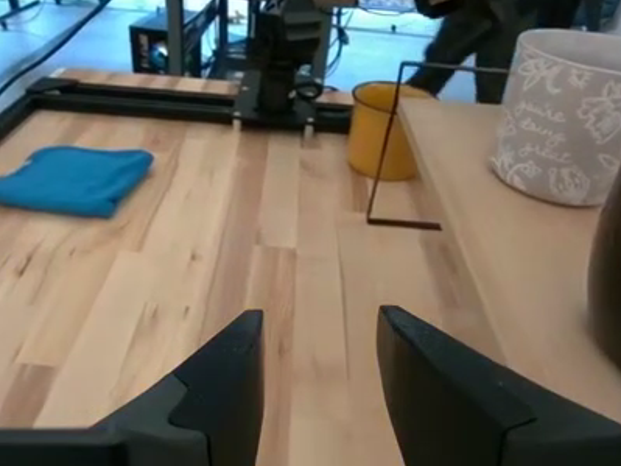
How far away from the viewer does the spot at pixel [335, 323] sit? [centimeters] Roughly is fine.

The estimated depth of the spot at pixel [335, 323] from the camera is 45cm.

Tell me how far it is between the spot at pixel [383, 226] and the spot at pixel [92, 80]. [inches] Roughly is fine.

The spot at pixel [383, 226] and the spot at pixel [92, 80] sit about 23in from each other.

